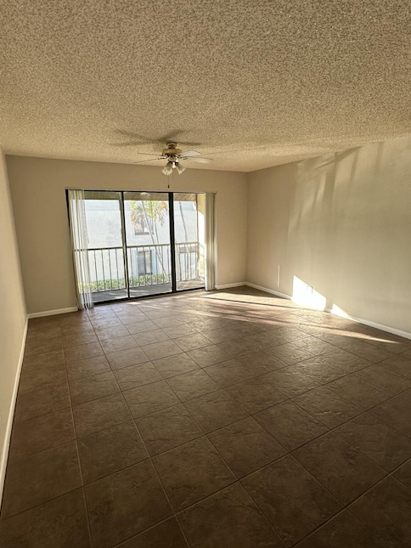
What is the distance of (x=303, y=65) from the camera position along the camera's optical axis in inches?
69.2

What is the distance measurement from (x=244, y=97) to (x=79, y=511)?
2.88 meters

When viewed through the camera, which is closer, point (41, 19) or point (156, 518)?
point (41, 19)

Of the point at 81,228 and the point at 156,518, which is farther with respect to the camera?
the point at 81,228

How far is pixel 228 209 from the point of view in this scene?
5931mm

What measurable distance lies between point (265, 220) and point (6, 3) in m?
4.95

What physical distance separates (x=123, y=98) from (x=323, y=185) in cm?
332

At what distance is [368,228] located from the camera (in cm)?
389

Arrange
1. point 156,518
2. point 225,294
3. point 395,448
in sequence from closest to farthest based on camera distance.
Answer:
point 156,518
point 395,448
point 225,294

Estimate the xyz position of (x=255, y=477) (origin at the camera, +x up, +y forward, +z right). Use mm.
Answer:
(-1215, 1775, 296)

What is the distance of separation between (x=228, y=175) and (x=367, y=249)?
301 cm

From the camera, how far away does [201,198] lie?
601cm

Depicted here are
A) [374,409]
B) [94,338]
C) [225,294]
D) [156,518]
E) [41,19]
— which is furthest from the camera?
[225,294]

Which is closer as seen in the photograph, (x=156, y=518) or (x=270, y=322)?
(x=156, y=518)

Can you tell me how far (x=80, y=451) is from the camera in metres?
1.96

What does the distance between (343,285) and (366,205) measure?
1178 millimetres

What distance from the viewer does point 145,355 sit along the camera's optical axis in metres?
3.26

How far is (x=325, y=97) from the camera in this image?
88.1 inches

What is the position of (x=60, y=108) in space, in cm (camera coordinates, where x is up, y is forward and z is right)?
(136, 234, -119)

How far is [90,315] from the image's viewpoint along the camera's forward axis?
4.61 m

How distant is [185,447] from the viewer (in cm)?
199

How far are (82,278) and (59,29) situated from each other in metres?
3.93

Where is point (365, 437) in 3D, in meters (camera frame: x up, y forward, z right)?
(-1.13, 2.07, 1.11)
